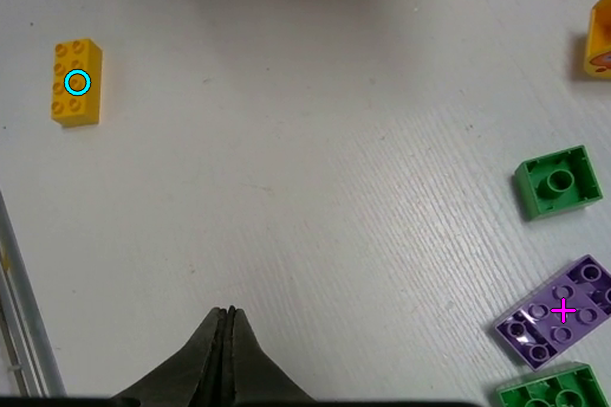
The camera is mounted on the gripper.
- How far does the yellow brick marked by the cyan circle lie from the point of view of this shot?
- Approximately 36.2 cm.
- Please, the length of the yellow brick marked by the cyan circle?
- Approximately 6.8 cm.
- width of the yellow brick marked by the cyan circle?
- Approximately 3.6 cm.
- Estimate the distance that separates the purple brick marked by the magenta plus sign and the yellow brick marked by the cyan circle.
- Approximately 36.7 cm.
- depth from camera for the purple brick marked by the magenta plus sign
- Approximately 24.8 cm.
